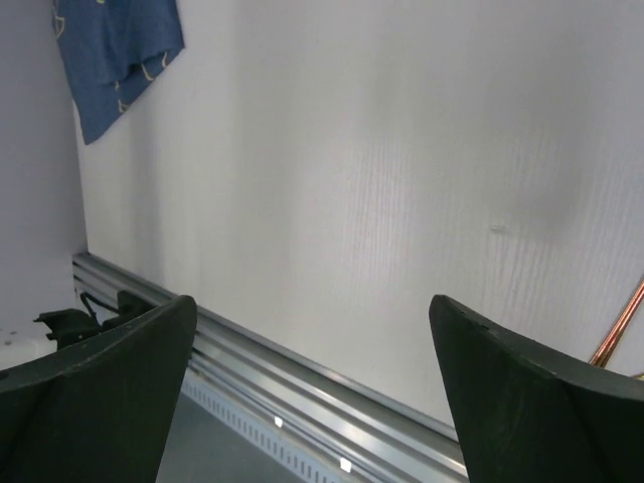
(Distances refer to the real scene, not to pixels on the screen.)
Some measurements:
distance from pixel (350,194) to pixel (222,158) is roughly 18 cm
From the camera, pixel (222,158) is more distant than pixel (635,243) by 22 cm.
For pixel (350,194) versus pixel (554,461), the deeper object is pixel (350,194).
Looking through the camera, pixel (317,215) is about 38 cm away.
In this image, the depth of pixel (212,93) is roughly 44 cm.
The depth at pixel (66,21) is 63 cm.
